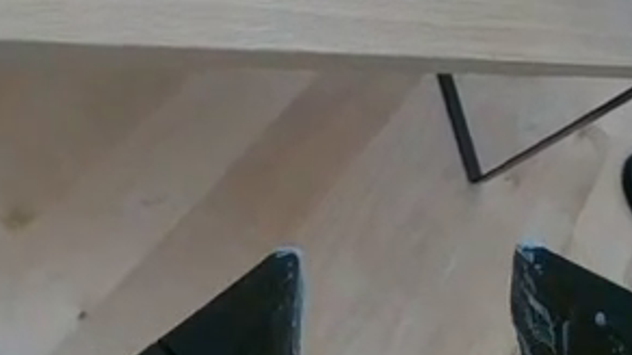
point <576, 113> observed depth:
49.5 centimetres
point <11, 293> depth estimate:
29.7 centimetres
depth to point <230, 154>:
36.5 centimetres
point <628, 161> z distance from camera:
49.7 centimetres
measured depth of point <483, 126>:
45.1 centimetres
spatial distance point <230, 154> to point <267, 104>:
3.9 centimetres
est. distance point <11, 293> to point <576, 113>:
38.3 centimetres
